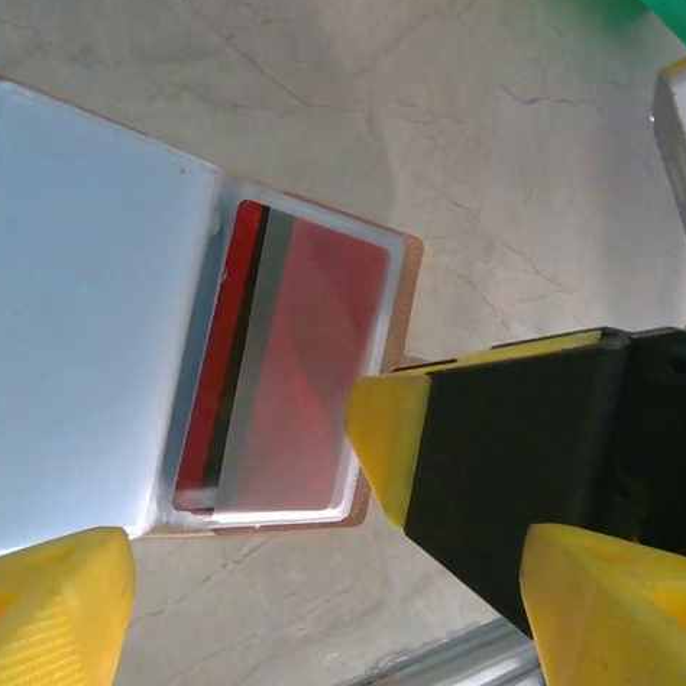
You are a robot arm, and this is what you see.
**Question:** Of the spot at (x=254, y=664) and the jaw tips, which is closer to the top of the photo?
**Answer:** the jaw tips

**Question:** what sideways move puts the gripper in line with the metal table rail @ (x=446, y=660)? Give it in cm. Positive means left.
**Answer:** -6

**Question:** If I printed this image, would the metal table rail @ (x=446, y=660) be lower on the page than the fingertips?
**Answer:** yes

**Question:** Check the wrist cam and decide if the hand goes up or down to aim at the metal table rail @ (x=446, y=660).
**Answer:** down

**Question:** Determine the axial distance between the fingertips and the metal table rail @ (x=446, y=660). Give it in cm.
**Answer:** 10

